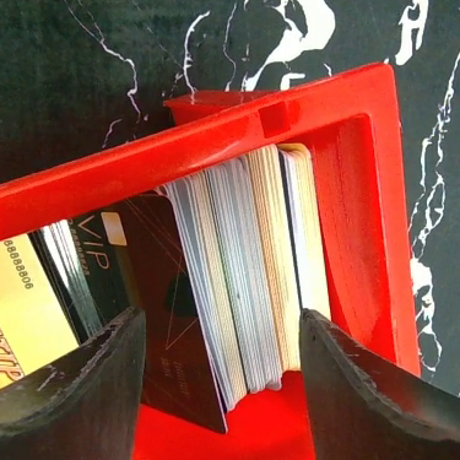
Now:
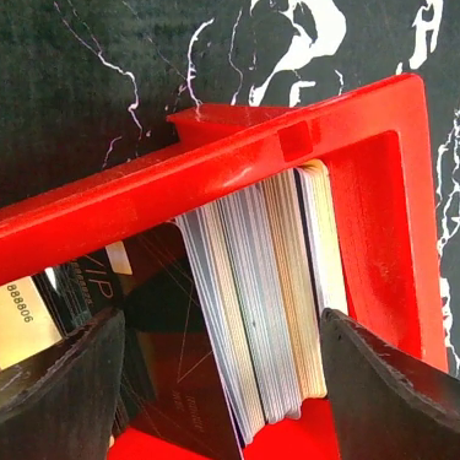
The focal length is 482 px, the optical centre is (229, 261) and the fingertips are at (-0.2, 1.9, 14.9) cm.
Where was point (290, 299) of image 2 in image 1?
[272, 275]
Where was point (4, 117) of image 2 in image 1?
[11, 97]
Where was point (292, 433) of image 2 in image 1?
[272, 402]
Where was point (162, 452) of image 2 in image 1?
[151, 418]
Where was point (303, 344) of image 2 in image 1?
[285, 318]
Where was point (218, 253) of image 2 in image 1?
[206, 225]
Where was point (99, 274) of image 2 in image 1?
[97, 246]
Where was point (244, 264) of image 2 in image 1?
[230, 237]
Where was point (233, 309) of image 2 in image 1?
[219, 281]
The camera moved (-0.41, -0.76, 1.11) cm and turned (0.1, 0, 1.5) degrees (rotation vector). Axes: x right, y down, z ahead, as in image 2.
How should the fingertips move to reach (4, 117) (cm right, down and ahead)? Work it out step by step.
Same point in image 1: (11, 97)
Lens distortion: small
Corrected for the turn = (11, 97) rotated by (-0.1, 0, -1.5) degrees = (7, 104)
Disparity in y = 104 - 117 = -13 px
Pixels from centre = 104 - 261 = -157 px
Depth = (focal length * move down - pixels from centre * move ahead) / disparity = (482 * (-0.76) - (-157) * 1.11) / (-13) = (-366.32 - (-174.27)) / (-13) = -192.05 / (-13) = 14.8 cm
Right of the camera = (x - centre x) * depth / focal length = (4 - 229) * 14.8 / 482 = -6.9 cm
Down from the camera = (y - centre y) * depth / focal length = (117 - 261) * 14.8 / 482 = -4.4 cm
From the fingertips = (right, down, depth) - fingertips = (-6.9, -4.4, 14.8) - (-0.2, 1.9, 14.9) = (-6.7, -6.3, -0.1) cm
Between the fingers? no
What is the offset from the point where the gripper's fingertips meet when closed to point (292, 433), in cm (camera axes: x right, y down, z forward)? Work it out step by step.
Same point in image 1: (272, 402)
Lens distortion: small
Corrected for the turn = (272, 402) rotated by (-0.1, 0, -1.5) degrees = (276, 402)
Disparity in y = 402 - 433 = -31 px
Pixels from centre = 402 - 261 = 141 px
Depth = (focal length * move down - pixels from centre * move ahead) / disparity = (482 * (-0.76) - 141 * 1.11) / (-31) = (-366.32 - 156.51) / (-31) = -522.83 / (-31) = 16.9 cm
Right of the camera = (x - centre x) * depth / focal length = (292 - 229) * 16.9 / 482 = 2.2 cm
Down from the camera = (y - centre y) * depth / focal length = (433 - 261) * 16.9 / 482 = 6.0 cm
From the fingertips = (right, down, depth) - fingertips = (2.2, 6.0, 16.9) - (-0.2, 1.9, 14.9) = (2.4, 4.1, 2.0) cm
Between the fingers? no
